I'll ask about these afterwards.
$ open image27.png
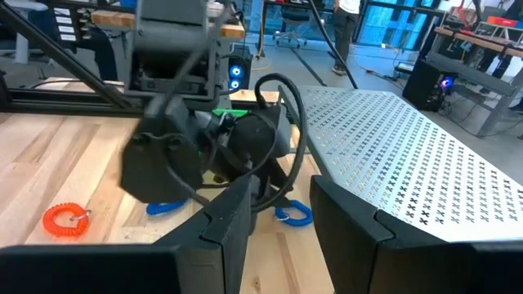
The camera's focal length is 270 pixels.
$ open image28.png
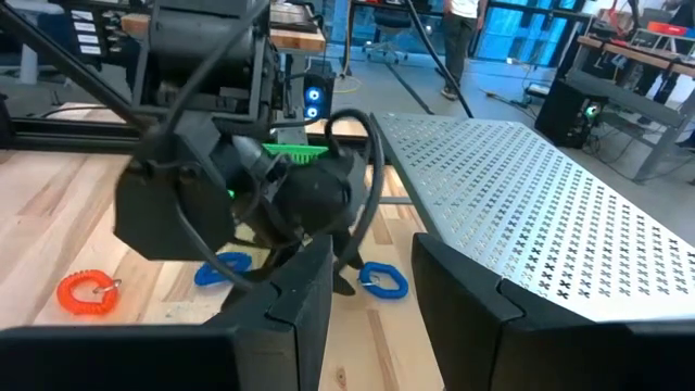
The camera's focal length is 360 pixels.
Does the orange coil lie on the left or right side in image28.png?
left
